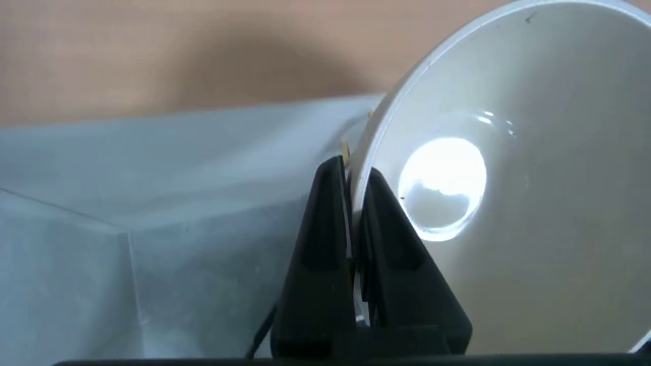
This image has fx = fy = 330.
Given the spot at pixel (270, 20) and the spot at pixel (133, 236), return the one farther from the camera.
the spot at pixel (133, 236)
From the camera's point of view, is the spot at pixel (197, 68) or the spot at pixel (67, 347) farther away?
the spot at pixel (67, 347)
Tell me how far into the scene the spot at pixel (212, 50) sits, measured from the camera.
8.0 inches
